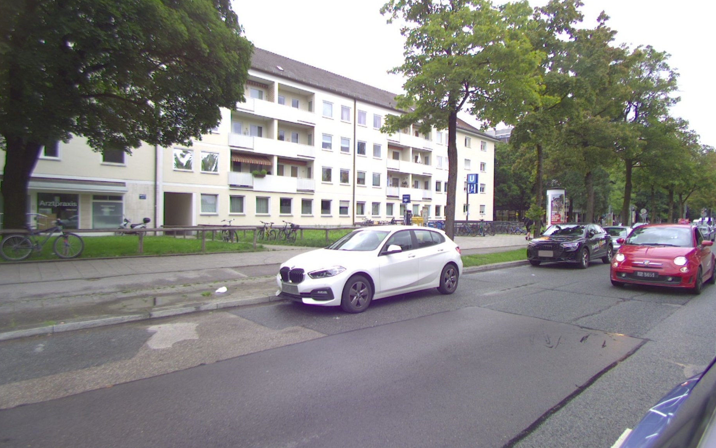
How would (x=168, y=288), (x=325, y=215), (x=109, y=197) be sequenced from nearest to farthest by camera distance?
(x=168, y=288) → (x=109, y=197) → (x=325, y=215)

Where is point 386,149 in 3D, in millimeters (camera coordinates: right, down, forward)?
(2990, -7643, 40894)

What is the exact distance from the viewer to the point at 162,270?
9396 millimetres

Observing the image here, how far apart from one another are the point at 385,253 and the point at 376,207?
33.9 m

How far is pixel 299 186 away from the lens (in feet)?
110

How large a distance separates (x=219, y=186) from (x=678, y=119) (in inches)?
1186

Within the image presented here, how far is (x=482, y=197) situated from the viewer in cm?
5459

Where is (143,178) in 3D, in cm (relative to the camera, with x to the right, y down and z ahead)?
(-1409, -284, 2509)

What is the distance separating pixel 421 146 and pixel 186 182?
2700cm

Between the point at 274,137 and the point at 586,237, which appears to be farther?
the point at 274,137

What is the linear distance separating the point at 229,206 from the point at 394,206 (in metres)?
19.0

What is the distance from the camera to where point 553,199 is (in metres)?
33.4

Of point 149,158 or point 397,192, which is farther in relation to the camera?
point 397,192

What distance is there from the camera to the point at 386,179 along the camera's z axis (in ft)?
134

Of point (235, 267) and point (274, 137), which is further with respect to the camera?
point (274, 137)

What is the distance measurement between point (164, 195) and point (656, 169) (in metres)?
37.2

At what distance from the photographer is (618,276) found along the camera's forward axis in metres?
9.18

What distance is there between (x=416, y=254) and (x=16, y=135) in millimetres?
10883

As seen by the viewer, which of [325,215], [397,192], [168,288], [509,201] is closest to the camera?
[168,288]

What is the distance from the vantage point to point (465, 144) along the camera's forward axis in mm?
51280

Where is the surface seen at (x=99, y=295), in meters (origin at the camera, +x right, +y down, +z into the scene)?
(-4.81, 1.28, 7.13)

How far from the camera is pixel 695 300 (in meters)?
7.45

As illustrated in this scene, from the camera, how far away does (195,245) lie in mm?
14390
